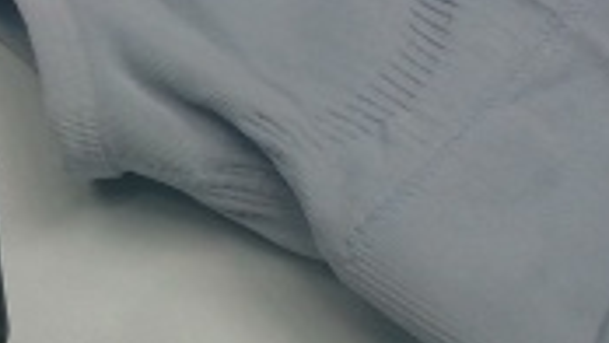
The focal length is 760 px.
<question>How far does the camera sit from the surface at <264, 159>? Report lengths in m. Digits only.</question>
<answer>0.191</answer>
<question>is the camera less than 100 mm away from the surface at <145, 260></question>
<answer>no</answer>
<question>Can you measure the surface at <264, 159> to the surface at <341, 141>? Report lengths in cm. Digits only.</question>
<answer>2.0</answer>
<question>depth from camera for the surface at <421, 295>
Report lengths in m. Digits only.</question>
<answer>0.163</answer>
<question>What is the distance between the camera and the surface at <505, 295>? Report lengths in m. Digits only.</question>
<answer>0.173</answer>
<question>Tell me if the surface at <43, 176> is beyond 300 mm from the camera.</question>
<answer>no</answer>
